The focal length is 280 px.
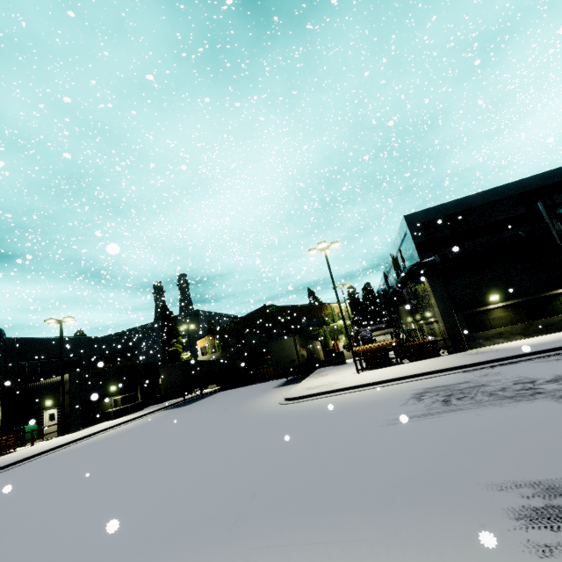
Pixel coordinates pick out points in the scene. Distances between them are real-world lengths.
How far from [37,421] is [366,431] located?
30.5 meters

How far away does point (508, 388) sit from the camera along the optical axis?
975cm

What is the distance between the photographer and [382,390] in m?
14.1

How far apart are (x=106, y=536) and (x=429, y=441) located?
7637 millimetres

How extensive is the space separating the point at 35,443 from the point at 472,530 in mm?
32366

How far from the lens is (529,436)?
6.08 metres

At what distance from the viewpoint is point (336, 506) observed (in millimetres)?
5168

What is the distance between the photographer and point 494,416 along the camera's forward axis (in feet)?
25.0

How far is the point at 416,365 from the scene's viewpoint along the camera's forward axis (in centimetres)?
1769

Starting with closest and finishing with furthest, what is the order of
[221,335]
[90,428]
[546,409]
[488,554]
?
[488,554] → [546,409] → [90,428] → [221,335]

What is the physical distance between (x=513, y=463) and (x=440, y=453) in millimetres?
1346

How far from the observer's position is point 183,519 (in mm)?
5953

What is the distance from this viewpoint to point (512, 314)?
19.7 meters

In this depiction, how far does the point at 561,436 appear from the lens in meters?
5.79

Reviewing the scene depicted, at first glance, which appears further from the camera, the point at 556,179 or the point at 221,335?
the point at 221,335

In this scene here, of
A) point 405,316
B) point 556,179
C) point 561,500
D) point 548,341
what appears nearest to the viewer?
point 561,500

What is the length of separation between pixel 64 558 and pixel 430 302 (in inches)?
955

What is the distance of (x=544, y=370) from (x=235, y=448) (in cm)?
1228

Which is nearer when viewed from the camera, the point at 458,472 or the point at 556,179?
the point at 458,472

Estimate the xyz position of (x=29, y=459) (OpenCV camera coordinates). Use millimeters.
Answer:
(-15234, 10821, 17016)

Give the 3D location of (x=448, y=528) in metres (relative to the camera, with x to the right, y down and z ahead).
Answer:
(2.39, 3.53, 4.01)

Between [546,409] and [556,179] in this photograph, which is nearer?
[546,409]

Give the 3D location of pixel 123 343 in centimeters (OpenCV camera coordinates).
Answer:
(-2335, 930, 4162)
